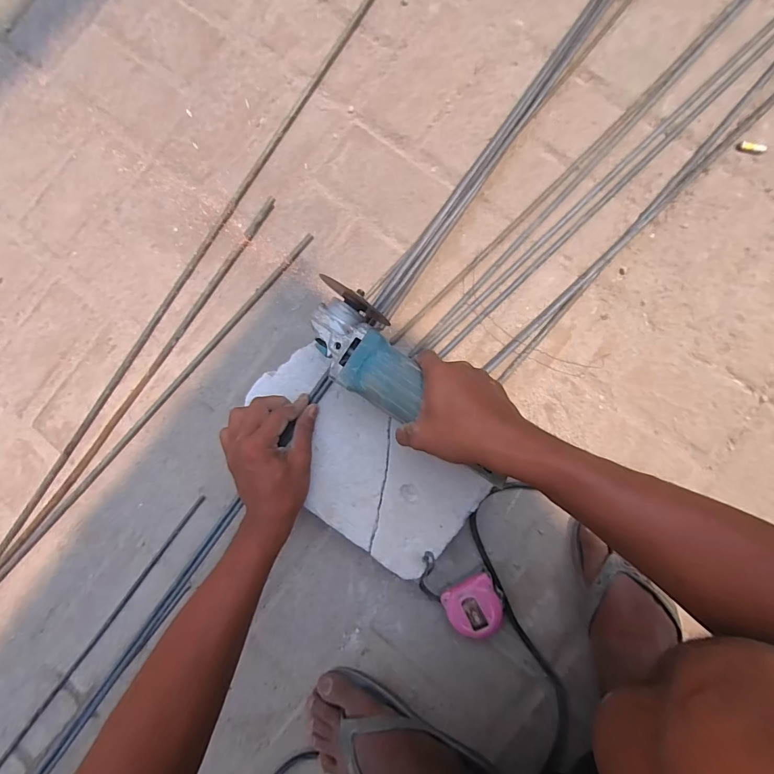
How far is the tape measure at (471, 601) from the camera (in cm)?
47.8
